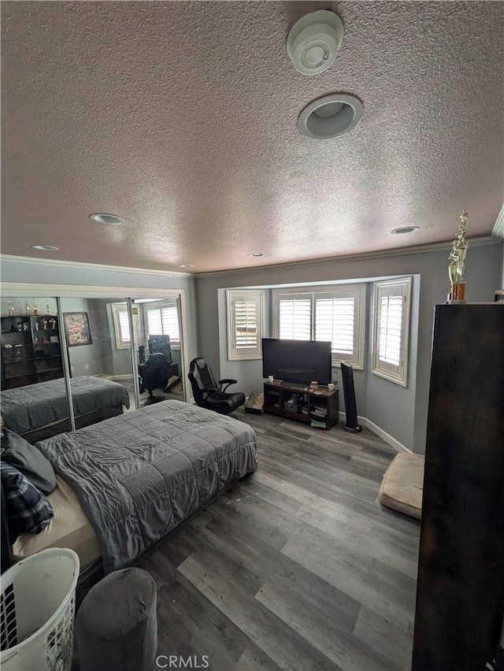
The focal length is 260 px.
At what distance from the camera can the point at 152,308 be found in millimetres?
4590

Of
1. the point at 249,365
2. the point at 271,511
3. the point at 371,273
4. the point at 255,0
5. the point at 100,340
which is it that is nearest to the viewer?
the point at 255,0

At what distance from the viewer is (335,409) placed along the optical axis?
4148mm

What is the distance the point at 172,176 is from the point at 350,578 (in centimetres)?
271

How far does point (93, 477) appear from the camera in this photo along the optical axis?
2.03 metres

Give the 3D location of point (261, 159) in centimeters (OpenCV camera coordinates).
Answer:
(4, -72, 106)

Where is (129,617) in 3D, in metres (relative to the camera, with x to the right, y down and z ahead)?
(-0.60, 1.38, 1.27)

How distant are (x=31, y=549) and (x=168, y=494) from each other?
0.84 m

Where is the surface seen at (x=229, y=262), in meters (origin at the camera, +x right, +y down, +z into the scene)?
(-0.32, -1.03, 3.67)

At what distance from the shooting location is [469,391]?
39.4 inches

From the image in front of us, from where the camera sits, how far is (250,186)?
51.5 inches

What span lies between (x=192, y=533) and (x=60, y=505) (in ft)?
3.44

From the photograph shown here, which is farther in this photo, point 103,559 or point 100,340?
point 100,340

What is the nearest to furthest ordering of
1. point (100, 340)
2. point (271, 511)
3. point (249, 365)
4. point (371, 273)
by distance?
point (271, 511) < point (371, 273) < point (100, 340) < point (249, 365)

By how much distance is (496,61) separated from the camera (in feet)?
2.09

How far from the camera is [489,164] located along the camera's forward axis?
114 centimetres

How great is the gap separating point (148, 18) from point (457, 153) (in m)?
1.18

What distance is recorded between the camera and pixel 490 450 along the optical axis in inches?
38.1

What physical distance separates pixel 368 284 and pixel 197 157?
140 inches

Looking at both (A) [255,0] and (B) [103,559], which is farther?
(B) [103,559]

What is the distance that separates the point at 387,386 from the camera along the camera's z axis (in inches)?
143

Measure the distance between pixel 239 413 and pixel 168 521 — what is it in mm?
2667
